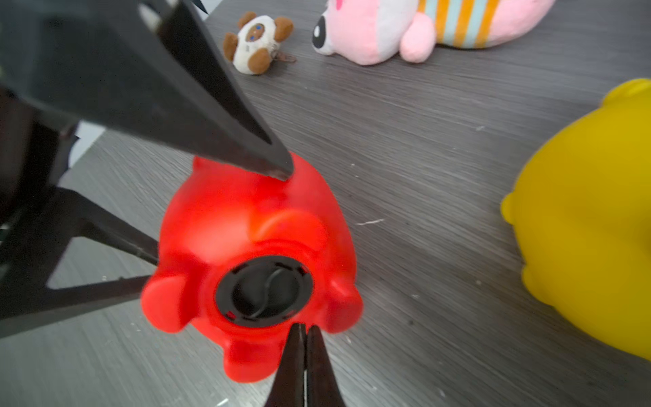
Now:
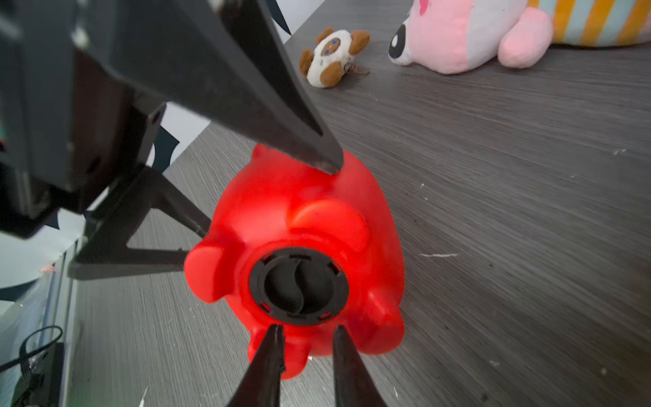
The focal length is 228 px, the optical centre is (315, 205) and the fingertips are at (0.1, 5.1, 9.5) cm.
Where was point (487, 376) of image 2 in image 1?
[411, 306]
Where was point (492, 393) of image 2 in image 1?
[415, 318]
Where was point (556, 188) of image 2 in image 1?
[446, 158]
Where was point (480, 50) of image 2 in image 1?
[387, 46]
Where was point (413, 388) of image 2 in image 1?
[361, 332]
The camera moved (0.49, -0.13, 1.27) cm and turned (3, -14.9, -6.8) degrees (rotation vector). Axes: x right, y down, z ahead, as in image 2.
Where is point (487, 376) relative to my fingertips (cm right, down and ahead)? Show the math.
Same point in image 1: (411, 306)
Lens distortion: small, but non-square pixels can throw off triangulation
Estimated depth: about 12.4 cm
Right of the camera: about 9.4 cm
Down from the camera: about 8.7 cm
From the fingertips = (right, down, depth) - fingertips = (9.4, 8.7, 12.4) - (0.1, 5.1, 9.5) = (9.3, 3.6, 2.9) cm
Would closing now pinch that exact spot? no
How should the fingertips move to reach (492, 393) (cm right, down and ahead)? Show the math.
Same point in image 1: (415, 318)
Lens distortion: small, but non-square pixels can throw off triangulation
Estimated depth: about 12.0 cm
Right of the camera: about 9.4 cm
Down from the camera: about 9.3 cm
From the fingertips = (right, down, depth) - fingertips = (9.4, 9.3, 12.0) - (0.1, 5.1, 9.5) = (9.3, 4.2, 2.5) cm
Would closing now pinch that exact spot? no
